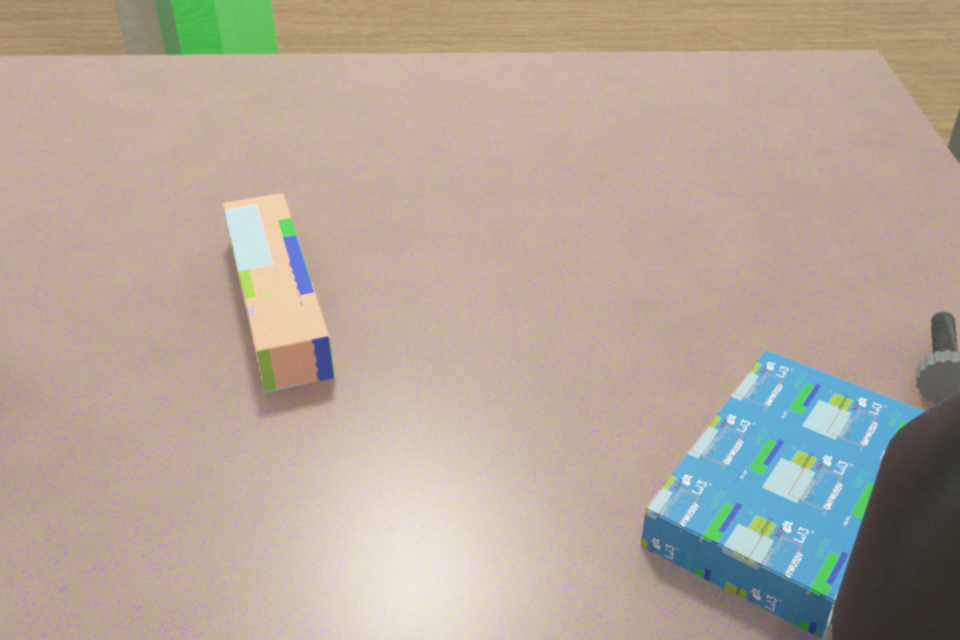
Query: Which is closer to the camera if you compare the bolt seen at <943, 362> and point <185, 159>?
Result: the bolt seen at <943, 362>
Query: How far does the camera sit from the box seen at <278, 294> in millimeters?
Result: 721 millimeters
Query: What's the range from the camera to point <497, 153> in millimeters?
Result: 953 millimeters
